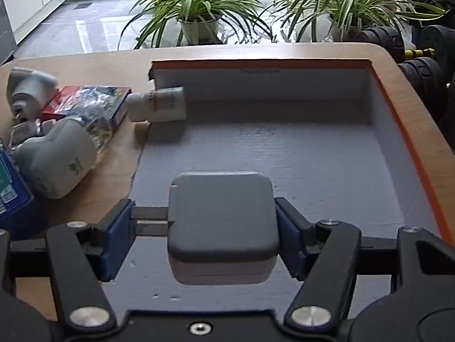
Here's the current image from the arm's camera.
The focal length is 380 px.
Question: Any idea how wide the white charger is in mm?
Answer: 34 millimetres

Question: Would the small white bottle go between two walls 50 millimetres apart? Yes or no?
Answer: yes

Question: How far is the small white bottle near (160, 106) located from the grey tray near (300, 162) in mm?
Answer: 136 millimetres

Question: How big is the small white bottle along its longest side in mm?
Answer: 58 millimetres

